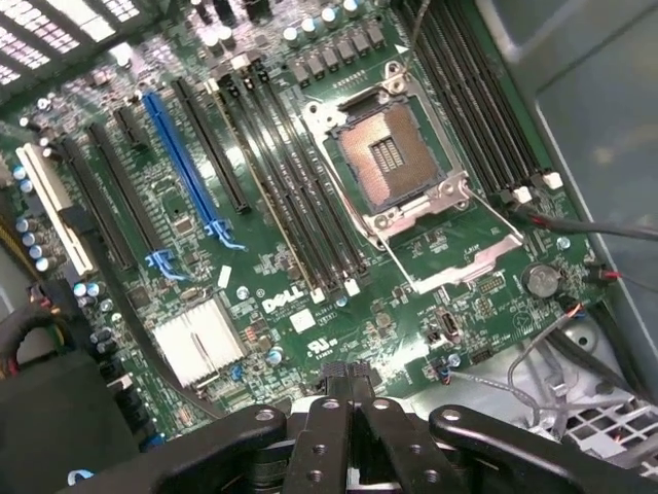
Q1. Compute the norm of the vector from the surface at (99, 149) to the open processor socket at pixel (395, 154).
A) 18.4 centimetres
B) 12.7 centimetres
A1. A

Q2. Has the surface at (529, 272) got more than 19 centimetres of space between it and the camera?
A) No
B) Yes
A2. B

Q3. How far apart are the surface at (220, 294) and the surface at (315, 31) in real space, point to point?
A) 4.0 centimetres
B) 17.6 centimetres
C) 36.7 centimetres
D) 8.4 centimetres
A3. B

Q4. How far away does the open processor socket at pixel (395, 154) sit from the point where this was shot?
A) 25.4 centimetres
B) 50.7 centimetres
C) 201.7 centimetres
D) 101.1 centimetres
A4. A

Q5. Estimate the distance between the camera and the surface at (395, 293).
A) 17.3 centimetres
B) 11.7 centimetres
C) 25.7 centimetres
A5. C

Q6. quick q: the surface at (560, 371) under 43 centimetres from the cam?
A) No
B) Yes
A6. B

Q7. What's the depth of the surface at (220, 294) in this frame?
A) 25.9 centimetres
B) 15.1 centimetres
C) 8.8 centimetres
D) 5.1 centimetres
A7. A

